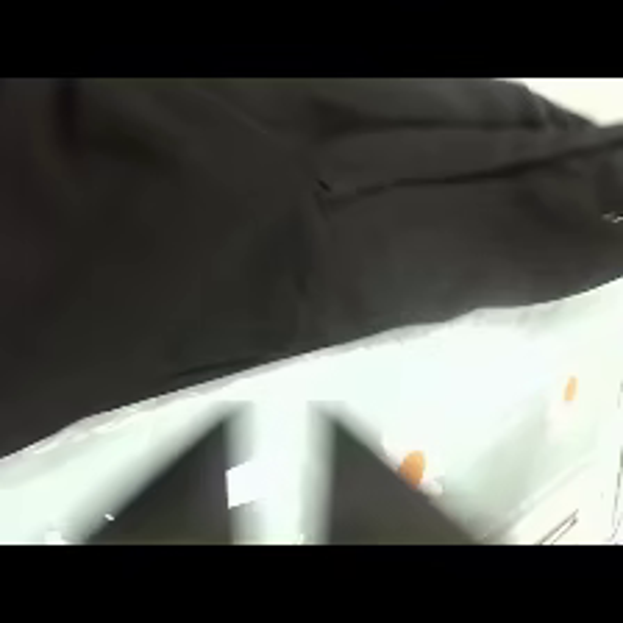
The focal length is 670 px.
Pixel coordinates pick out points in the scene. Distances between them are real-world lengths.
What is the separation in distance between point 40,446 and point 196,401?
0.273 feet

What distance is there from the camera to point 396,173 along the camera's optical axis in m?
0.420

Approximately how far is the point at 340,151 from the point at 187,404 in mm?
166

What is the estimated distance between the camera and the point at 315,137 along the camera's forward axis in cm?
36.5

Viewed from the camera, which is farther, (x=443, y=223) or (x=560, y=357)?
(x=560, y=357)

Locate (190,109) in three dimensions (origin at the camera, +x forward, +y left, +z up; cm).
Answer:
(30.3, 4.5, 9.6)

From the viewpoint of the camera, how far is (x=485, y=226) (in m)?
0.492

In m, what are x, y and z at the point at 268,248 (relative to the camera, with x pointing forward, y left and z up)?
(0.355, 0.012, 0.039)

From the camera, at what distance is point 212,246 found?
1.078 ft

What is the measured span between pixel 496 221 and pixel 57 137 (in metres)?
0.341

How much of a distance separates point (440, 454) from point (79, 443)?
332 mm

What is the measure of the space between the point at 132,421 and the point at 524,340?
41.7 cm

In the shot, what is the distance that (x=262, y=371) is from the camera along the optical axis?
37.5 cm

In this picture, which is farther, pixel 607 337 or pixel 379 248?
pixel 607 337

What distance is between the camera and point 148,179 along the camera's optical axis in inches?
11.64

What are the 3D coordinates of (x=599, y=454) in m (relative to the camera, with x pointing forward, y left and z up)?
(0.848, -0.392, -0.168)

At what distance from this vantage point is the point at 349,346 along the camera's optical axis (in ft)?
1.405

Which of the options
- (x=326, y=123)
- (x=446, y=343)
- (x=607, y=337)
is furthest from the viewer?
(x=607, y=337)

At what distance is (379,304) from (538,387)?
1.001 ft

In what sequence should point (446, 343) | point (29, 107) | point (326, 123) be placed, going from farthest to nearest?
point (446, 343) → point (326, 123) → point (29, 107)

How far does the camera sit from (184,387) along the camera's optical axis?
336mm

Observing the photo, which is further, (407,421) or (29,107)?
(407,421)

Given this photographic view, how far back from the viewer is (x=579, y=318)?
2.309ft
